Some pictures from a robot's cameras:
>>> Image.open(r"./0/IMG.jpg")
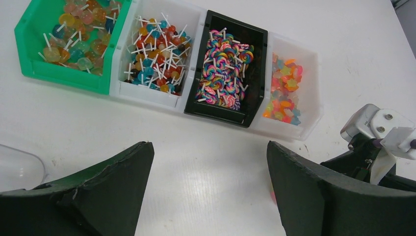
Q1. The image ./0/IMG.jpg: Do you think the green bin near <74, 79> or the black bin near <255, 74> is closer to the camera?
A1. the green bin

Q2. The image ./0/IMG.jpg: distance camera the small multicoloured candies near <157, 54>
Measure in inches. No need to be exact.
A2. ~15 inches

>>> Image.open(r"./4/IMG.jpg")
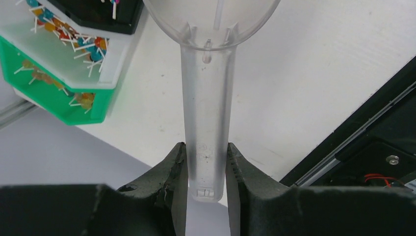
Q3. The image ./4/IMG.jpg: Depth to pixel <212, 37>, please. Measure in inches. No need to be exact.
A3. ~4 inches

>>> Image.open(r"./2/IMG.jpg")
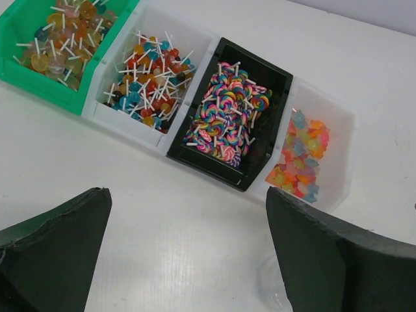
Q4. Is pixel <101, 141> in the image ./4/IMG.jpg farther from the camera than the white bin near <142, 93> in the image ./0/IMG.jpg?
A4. yes

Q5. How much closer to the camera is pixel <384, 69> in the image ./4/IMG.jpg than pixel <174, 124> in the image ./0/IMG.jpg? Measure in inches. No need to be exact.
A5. 6 inches

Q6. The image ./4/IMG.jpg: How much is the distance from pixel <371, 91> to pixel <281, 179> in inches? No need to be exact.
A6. ~8 inches

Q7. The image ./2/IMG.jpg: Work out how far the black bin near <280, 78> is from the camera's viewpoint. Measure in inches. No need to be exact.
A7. ~17 inches

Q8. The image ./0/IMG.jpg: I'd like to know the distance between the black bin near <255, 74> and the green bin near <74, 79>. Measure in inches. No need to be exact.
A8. ~12 inches

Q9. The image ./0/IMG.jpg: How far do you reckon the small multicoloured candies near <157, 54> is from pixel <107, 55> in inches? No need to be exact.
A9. ~4 inches

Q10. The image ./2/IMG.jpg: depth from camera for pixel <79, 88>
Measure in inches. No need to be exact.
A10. ~13 inches

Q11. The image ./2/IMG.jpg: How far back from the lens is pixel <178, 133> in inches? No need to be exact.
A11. ~14 inches

